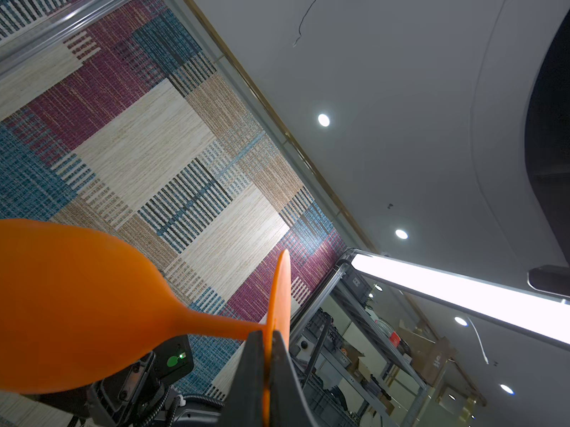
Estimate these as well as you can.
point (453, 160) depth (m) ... 1.725
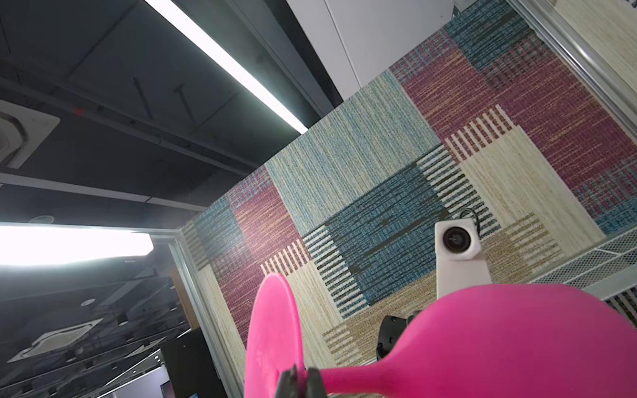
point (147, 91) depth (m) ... 2.730
